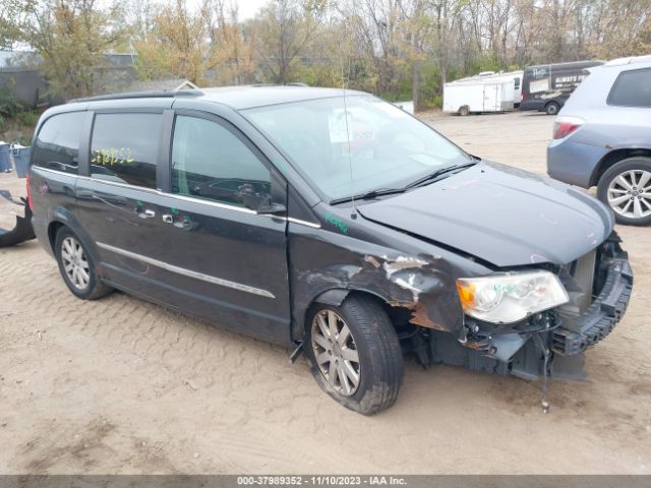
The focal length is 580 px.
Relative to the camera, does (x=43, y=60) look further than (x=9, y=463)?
Yes

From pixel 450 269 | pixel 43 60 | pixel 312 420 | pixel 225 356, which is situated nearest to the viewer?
pixel 450 269

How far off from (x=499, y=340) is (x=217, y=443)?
1.65 metres

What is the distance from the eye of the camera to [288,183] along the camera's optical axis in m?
3.37

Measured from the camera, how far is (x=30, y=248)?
736 cm

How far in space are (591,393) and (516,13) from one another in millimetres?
40592

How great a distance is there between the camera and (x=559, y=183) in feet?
13.3

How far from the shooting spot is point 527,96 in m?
26.3

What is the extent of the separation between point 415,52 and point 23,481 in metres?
36.4

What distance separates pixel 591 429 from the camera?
3100 millimetres

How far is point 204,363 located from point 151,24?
3592cm

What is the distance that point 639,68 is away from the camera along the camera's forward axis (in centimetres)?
654

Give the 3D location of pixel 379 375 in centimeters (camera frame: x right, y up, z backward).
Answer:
(29, -71, -313)

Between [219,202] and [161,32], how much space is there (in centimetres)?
3229

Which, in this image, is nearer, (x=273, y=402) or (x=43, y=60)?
(x=273, y=402)

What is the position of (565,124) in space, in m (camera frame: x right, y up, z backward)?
(2.85, 1.42, -6.90)

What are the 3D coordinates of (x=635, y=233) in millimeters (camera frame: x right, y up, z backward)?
(3382, 117, -6324)

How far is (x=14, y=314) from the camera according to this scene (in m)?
5.25

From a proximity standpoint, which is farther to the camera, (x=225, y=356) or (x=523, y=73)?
(x=523, y=73)

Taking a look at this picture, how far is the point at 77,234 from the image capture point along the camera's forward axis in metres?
5.02

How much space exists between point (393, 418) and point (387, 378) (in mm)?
330

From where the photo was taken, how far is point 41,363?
431cm

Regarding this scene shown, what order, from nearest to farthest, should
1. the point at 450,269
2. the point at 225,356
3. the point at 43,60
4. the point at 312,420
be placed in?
the point at 450,269 < the point at 312,420 < the point at 225,356 < the point at 43,60
